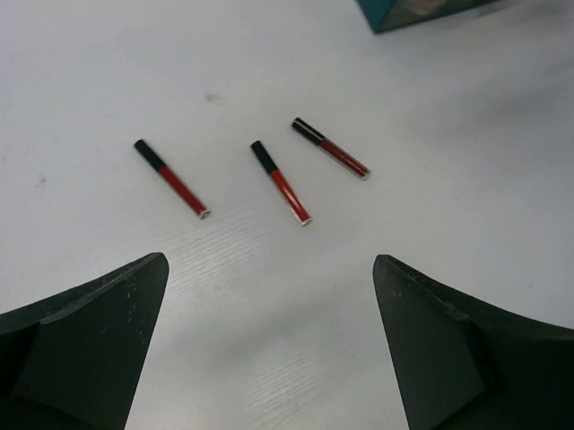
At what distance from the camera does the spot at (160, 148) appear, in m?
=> 0.368 m
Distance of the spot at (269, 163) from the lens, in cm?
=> 37.2 cm
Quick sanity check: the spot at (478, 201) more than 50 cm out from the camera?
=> No
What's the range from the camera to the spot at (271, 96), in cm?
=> 39.9 cm
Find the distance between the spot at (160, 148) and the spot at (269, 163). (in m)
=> 0.116 m
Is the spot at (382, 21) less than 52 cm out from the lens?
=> Yes
